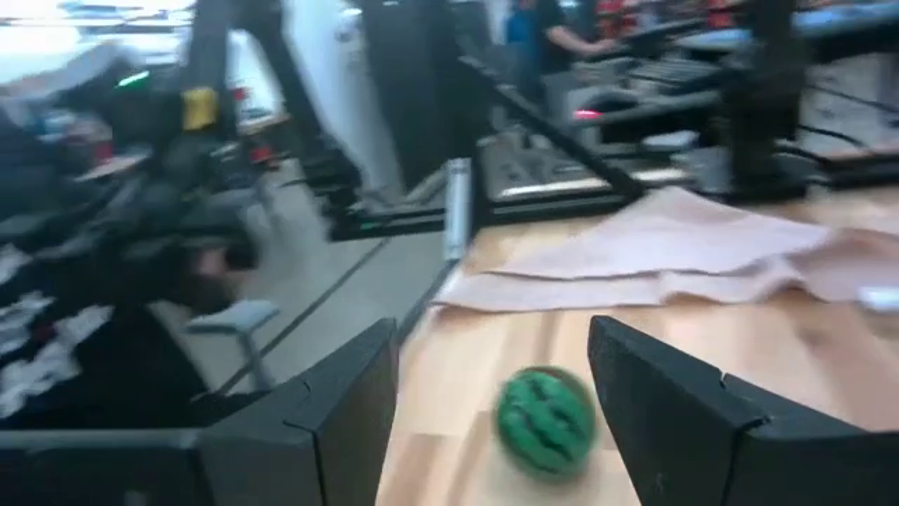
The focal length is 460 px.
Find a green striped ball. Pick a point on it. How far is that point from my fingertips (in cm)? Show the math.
Where the fingertips would meet: pixel (494, 332), depth ≈ 10.9 cm
Green striped ball: pixel (544, 413), depth ≈ 24.8 cm
Forward = object depth - fingertip depth = 24.8 - 10.9 = 13.9 cm
Right of the fingertips ≈ 4.1 cm
Down from the fingertips ≈ 6.9 cm
Distance = sqrt(forward^2 + right^2 + down^2) = sqrt(13.9^2 + 4.1^2 + 6.9^2) = 16.1 cm
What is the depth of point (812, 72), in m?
0.486
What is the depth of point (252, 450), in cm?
4.3
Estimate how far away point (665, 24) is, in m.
3.350
